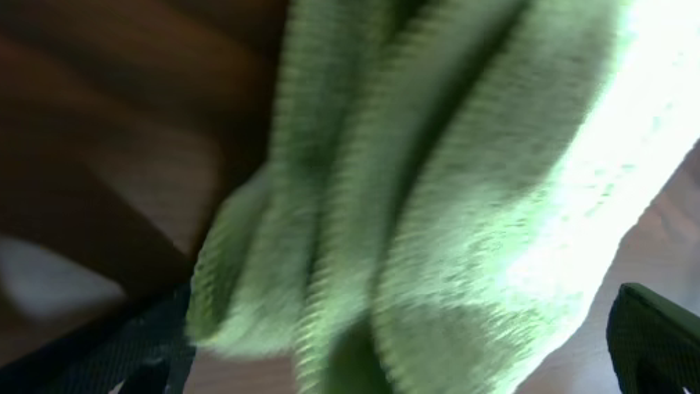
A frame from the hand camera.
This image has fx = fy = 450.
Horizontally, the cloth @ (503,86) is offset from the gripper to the right.
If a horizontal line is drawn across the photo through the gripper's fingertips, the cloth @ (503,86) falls above it.
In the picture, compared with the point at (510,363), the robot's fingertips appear higher.
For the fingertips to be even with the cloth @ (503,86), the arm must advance 0.9 centimeters.
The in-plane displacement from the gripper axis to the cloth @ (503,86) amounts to 2.0 centimeters to the right and 4.5 centimeters up.
